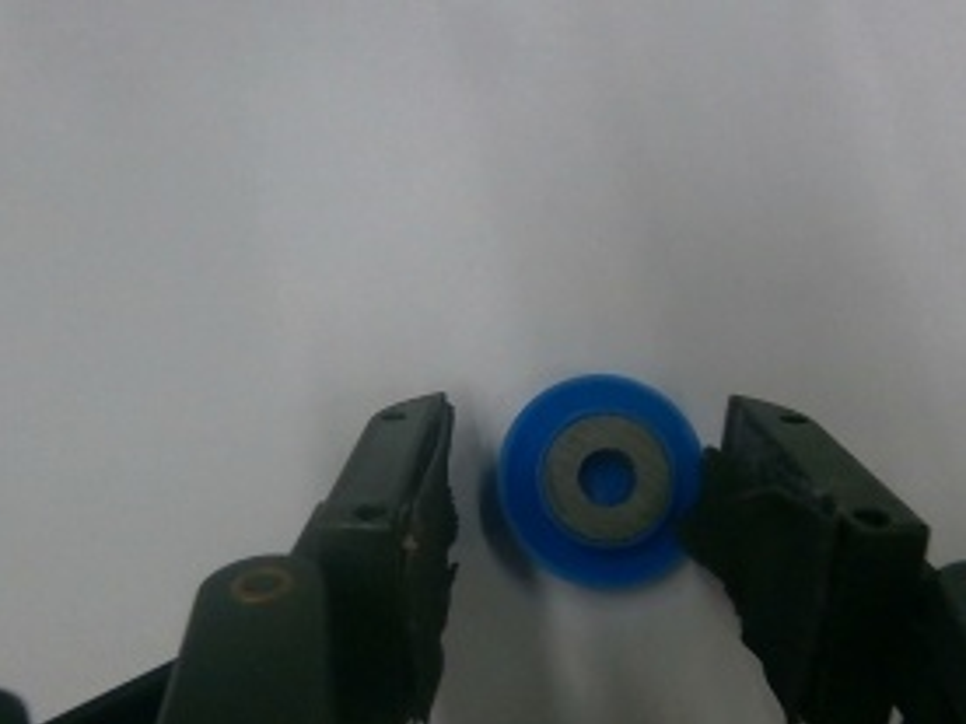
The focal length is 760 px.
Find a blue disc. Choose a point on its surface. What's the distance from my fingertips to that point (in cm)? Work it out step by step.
Where the fingertips would meet: at (569, 463), depth ~ 11.2 cm
Blue disc: at (621, 491), depth ~ 10.0 cm
Ahead = object depth - fingertip depth = 10.0 - 11.2 = -1.2 cm
Right of the fingertips ~ 0.6 cm
Down from the fingertips ~ 0.3 cm
Straight-line distance = sqrt(ahead**2 + right**2 + down**2) = sqrt((-1.2)**2 + 0.6**2 + 0.3**2) = 1.4 cm
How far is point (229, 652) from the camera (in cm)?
6.3
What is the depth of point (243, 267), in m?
0.117
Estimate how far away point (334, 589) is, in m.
0.075
